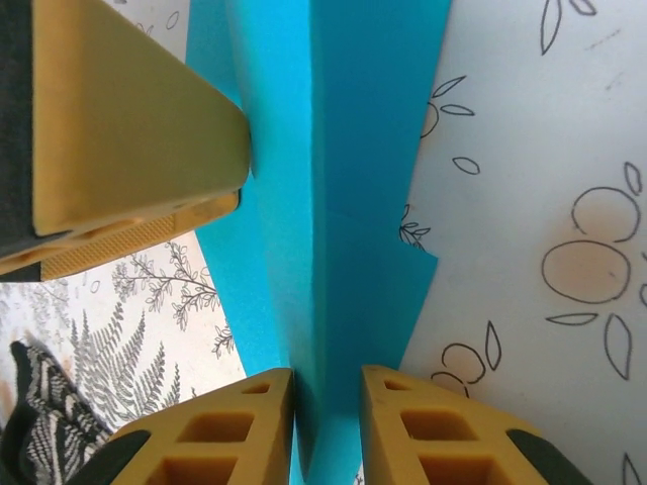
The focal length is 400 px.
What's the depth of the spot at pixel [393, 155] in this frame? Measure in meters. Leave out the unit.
0.087
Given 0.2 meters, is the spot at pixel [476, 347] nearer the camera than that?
Yes.
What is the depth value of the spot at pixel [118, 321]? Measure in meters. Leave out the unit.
0.186
